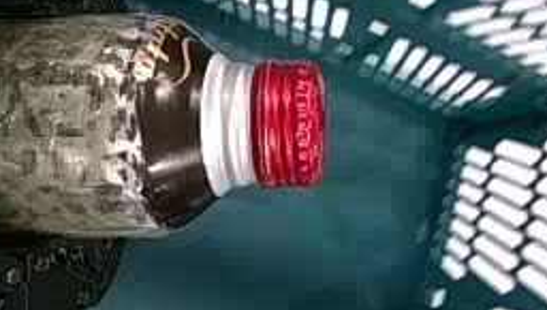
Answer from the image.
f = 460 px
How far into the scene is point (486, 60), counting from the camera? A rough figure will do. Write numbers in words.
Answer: two hundred seventy millimetres
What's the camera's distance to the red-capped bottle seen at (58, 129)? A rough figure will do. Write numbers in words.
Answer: one hundred thirty millimetres
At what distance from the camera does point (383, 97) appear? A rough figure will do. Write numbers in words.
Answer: three hundred sixty-five millimetres
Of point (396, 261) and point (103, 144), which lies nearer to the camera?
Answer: point (103, 144)
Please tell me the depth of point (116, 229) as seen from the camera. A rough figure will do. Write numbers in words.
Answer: one hundred forty-three millimetres
